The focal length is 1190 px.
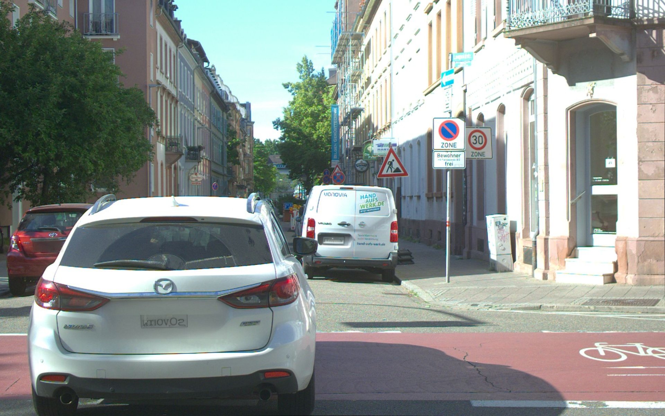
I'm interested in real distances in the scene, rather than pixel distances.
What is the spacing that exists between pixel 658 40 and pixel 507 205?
755 centimetres

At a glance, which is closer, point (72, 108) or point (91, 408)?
point (91, 408)

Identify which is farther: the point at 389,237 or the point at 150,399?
the point at 389,237

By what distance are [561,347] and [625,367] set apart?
1.32m

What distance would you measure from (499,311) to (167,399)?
10.7 m

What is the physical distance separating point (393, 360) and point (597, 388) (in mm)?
2168

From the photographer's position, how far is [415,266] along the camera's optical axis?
2750 centimetres

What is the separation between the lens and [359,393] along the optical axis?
29.2 ft

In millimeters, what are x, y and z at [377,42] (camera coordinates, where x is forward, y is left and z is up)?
(65856, -2634, 8905)

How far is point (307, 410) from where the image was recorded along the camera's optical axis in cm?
736

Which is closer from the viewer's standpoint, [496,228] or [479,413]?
[479,413]

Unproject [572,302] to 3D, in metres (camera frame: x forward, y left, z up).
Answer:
(17.52, -3.57, -1.44)

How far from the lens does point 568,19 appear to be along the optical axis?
20.3 meters

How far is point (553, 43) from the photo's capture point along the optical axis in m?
20.3

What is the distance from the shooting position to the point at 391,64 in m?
57.5

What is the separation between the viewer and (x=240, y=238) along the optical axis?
690cm

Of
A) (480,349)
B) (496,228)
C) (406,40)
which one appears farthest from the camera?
(406,40)

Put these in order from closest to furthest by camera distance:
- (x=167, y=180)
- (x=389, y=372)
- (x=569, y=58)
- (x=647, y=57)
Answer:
(x=389, y=372)
(x=647, y=57)
(x=569, y=58)
(x=167, y=180)

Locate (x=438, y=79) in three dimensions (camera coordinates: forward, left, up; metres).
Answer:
(39.02, -3.55, 4.05)

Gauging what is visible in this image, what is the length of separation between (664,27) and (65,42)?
2093cm

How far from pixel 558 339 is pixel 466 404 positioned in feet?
12.9

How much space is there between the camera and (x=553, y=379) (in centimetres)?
956

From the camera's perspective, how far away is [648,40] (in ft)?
62.4
